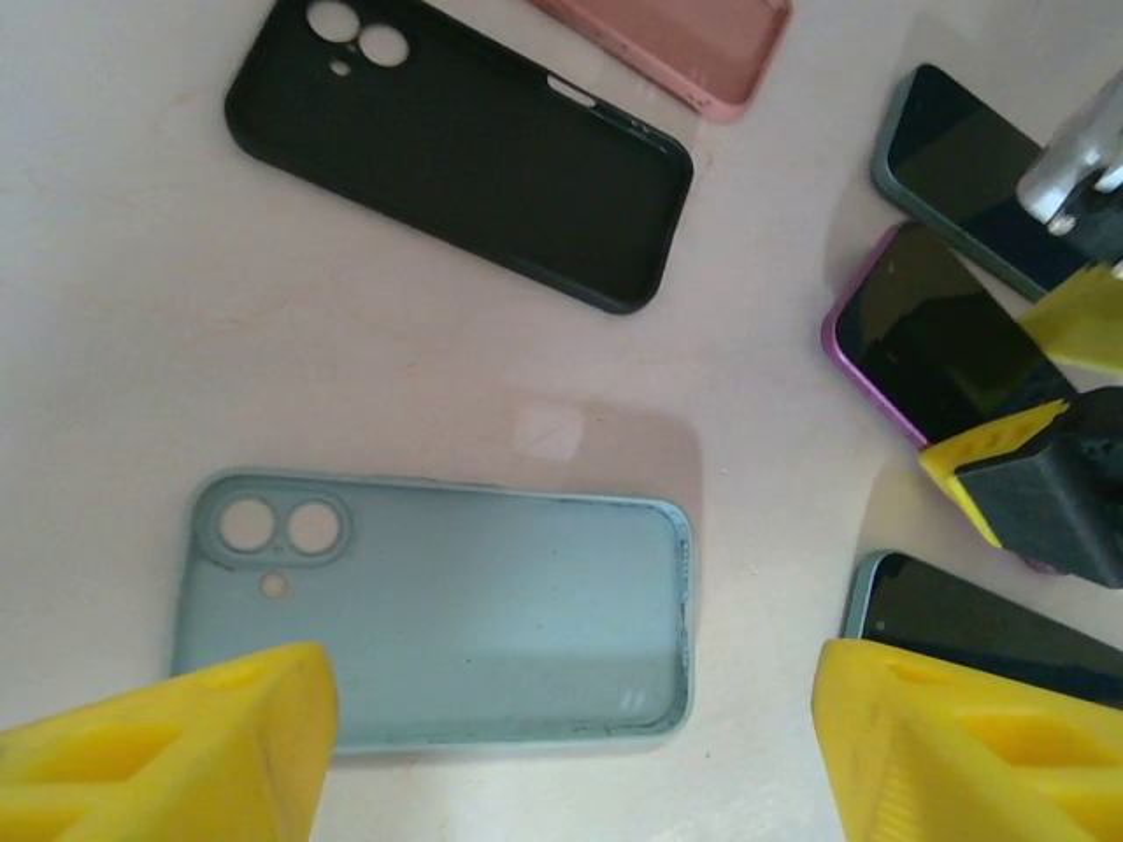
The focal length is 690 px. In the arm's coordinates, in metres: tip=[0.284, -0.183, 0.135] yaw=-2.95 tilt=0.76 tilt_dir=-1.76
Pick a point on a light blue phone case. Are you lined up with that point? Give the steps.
Light blue phone case: pixel (441, 614)
Going straight down, the gripper lands at: (441, 635)
Offset right in the image ≈ 0.000 m
Offset up in the image ≈ 0.005 m
Image right, in the arm's axes = (cos(yaw), sin(yaw)) = (cos(-2.95), sin(-2.95)) = (-0.982, -0.190)
Image up, in the arm's axes = (-sin(yaw), cos(yaw)) = (0.190, -0.982)
Move = offset right * image right + offset up * image up = 0.000 * (-0.982, -0.190) + 0.005 * (0.190, -0.982) = (0.001, -0.005) m
Target = tip + move = (0.284, -0.183) + (0.001, -0.005) = (0.285, -0.188) m
Length of the move = sqrt(0.001^2 + (-0.005)^2) = 0.005 m
Lined up (within 0.02 m)? 0.005 < 0.02, so yes
